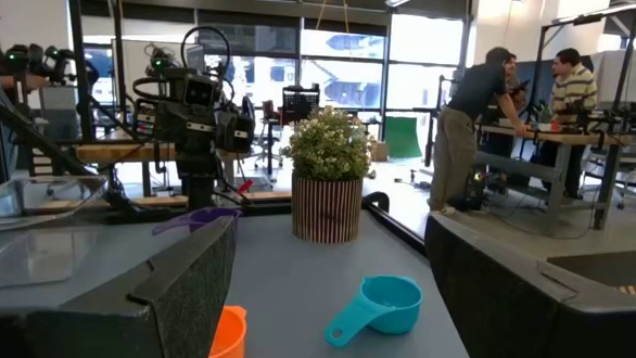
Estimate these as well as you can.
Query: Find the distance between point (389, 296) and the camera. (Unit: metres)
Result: Maybe 0.43 m.
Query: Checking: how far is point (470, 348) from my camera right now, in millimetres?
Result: Close to 88 mm.
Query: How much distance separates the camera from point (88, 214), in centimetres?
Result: Maybe 53 cm.
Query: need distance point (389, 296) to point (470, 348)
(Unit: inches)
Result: Just about 14 in.
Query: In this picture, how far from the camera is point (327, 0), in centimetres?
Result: Around 451 cm.
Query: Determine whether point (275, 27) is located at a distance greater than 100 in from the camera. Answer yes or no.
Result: Yes.
